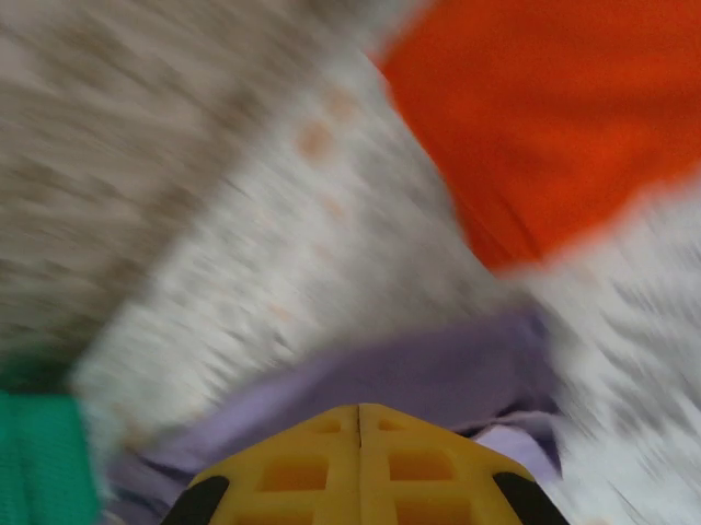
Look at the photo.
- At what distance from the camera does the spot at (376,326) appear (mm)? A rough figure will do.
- Roughly 353 mm
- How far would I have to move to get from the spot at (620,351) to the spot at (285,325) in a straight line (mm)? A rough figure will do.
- Roughly 275 mm
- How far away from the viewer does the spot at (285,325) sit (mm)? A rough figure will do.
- Roughly 411 mm
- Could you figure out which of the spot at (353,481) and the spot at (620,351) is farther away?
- The spot at (620,351)
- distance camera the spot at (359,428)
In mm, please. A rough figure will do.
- Roughly 78 mm
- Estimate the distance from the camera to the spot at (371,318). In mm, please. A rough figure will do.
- Roughly 355 mm
